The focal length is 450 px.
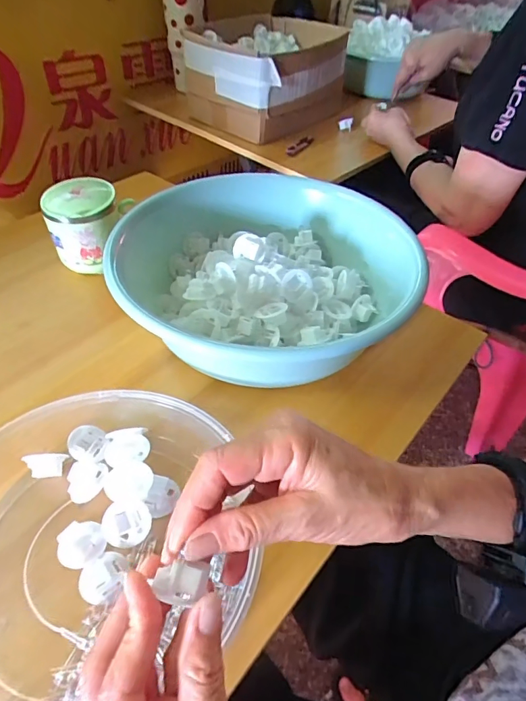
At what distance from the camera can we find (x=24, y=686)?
0.891 ft

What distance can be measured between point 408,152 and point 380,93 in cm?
31.6

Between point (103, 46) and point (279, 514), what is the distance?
1082mm

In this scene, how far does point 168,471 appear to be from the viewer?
14.85 inches

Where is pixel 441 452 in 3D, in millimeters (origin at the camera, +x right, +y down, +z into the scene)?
(402, 228, 993)

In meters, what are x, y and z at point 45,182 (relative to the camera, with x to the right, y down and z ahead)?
(-0.468, -0.363, 0.986)

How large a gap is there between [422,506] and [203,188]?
1.420 ft

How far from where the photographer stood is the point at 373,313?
47.5 centimetres

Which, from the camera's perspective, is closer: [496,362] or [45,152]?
[496,362]

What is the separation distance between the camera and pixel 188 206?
0.527m

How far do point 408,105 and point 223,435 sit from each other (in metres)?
0.965

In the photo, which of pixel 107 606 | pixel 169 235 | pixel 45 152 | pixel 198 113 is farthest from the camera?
pixel 45 152

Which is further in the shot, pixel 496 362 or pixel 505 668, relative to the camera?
pixel 496 362

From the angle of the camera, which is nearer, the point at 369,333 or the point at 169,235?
the point at 369,333

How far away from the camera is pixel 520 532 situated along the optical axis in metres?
0.270

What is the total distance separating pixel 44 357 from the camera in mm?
475

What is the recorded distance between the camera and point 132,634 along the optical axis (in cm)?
19.2

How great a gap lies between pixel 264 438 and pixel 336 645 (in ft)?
1.120

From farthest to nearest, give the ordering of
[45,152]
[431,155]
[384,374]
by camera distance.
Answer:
[45,152], [431,155], [384,374]

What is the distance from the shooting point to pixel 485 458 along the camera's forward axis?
12.00 inches

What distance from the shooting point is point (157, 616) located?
19.8 cm

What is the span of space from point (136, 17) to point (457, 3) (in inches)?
36.67

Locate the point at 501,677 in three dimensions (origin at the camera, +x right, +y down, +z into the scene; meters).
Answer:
(0.169, 0.232, 0.311)
